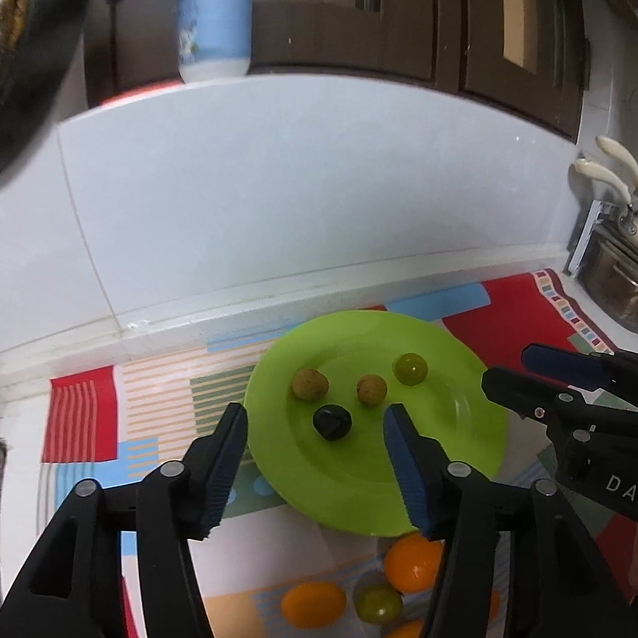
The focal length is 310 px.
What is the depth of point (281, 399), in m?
0.25
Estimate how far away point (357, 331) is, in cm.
30.5
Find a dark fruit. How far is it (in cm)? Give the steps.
Position in the image: (331, 420)
Opposite edges: (319, 407), (346, 435)
Size in pixels = sqrt((346 - 319)^2 + (435 - 407)^2) = 39 px
Real size: about 2.9 cm
Depth = focal length * real size / size in pixels = 310 * 2.9 / 39 = 23.1 cm
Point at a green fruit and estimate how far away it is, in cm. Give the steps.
Position in the image: (410, 367)
Opposite edges: (399, 381), (422, 357)
Size in pixels = sqrt((422 - 399)^2 + (381 - 357)^2) = 33 px
Real size: about 2.9 cm
Depth = focal length * real size / size in pixels = 310 * 2.9 / 33 = 27.2 cm
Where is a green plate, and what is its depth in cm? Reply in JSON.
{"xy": [343, 484], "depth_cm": 19.9}
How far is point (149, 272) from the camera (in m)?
0.24
